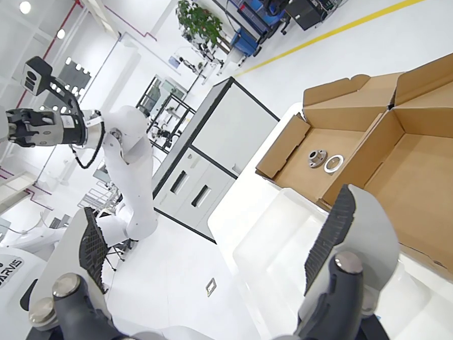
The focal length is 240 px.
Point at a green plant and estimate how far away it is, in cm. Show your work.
Position in the image: (197, 22)
Edges: (176, 9), (219, 34)
Size in the image = √((219 − 176)² + (34 − 9)²) = 50 px
Actual size ≈ 98.7 cm
Depth = focal length × actual size / size in the image = 240 × 98.7 / 50 = 473.8 cm
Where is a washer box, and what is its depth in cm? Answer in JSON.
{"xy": [339, 111], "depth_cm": 57.8}
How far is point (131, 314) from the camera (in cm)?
331.2
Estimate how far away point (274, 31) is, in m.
4.98
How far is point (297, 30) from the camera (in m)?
4.01
